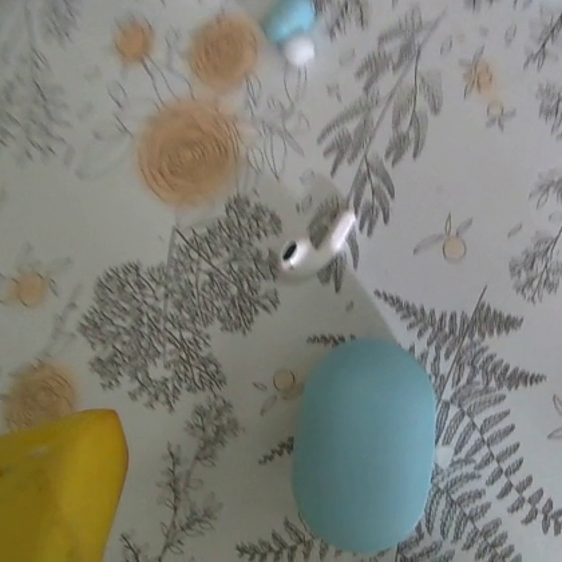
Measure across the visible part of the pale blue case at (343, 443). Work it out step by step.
Actual size ≈ 4.0 cm
Edge pixels: (294, 439), (433, 452)
Size in pixels = √((433 - 294)² + (452 - 439)²) = 140 px
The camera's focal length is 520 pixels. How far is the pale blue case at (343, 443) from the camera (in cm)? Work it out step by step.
Distance = focal length × actual size / size in pixels = 520 × 4.0 / 140 = 14.9 cm
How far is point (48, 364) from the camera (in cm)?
18.8
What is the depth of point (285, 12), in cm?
18.7
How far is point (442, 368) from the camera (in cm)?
17.3
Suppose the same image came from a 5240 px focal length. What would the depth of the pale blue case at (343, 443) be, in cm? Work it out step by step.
Distance = focal length × actual size / size in pixels = 5240 × 4.0 / 140 = 149.7 cm
